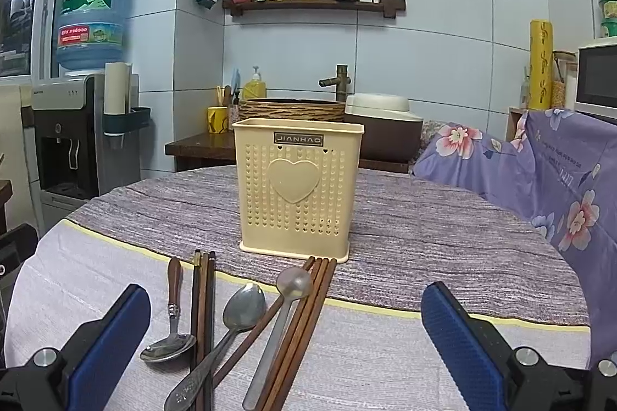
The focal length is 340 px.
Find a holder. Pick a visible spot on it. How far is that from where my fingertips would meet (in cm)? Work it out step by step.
Where the fingertips would meet: at (288, 282), depth ≈ 12.9 cm
Holder: at (299, 192), depth ≈ 36.9 cm
Ahead = object depth - fingertip depth = 36.9 - 12.9 = 24.0 cm
Right of the fingertips ≈ 1.4 cm
Down from the fingertips ≈ -3.3 cm
Straight-line distance = sqrt(ahead^2 + right^2 + down^2) = sqrt(24.0^2 + 1.4^2 + (-3.3)^2) = 24.3 cm
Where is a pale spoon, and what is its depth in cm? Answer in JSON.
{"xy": [282, 324], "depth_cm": 27.9}
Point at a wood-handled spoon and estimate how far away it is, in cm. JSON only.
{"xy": [171, 324], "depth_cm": 26.9}
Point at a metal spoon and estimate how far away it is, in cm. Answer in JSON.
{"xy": [224, 340], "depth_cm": 24.7}
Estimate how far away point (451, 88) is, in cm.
123.5
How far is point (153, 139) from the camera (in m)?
1.181
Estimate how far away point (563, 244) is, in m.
0.619
